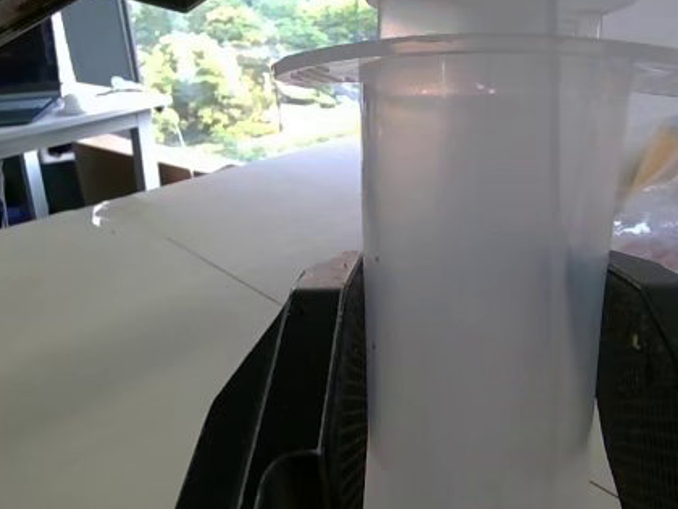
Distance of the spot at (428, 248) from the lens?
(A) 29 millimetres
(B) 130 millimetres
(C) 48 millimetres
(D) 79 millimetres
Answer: D
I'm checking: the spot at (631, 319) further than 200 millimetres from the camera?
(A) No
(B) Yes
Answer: A
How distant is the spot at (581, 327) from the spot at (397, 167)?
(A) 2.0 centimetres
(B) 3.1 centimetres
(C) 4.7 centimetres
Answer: B
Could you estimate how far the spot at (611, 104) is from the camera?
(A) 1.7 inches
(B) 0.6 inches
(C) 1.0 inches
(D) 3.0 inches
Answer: D
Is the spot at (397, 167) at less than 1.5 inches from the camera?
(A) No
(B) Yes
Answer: A
